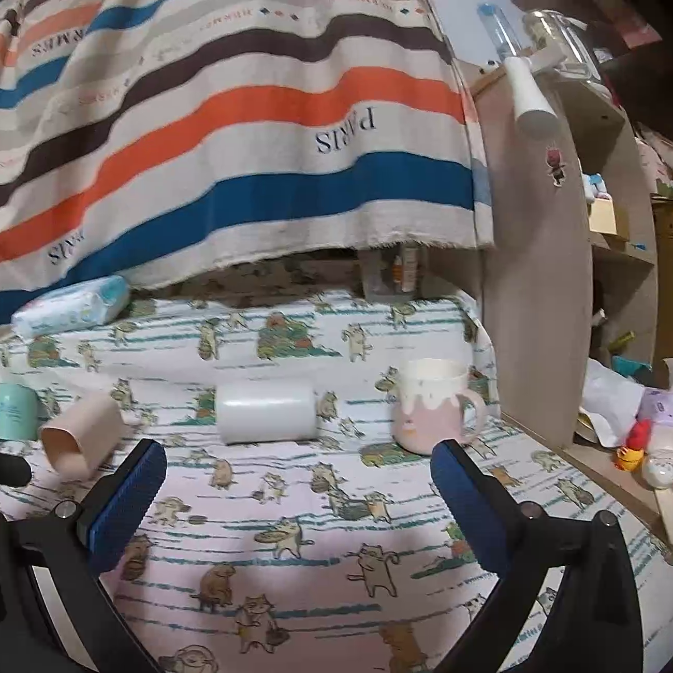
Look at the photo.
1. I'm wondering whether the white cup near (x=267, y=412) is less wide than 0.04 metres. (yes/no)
No.
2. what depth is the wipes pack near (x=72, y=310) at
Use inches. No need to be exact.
Approx. 15 inches.
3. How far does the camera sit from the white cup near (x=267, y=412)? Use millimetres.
Approx. 346 millimetres.
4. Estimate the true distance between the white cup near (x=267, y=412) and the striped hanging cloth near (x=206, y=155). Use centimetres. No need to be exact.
Approx. 34 centimetres.
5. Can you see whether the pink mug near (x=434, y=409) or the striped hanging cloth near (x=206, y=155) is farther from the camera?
The striped hanging cloth.
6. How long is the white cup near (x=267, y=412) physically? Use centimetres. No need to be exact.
Approx. 11 centimetres.
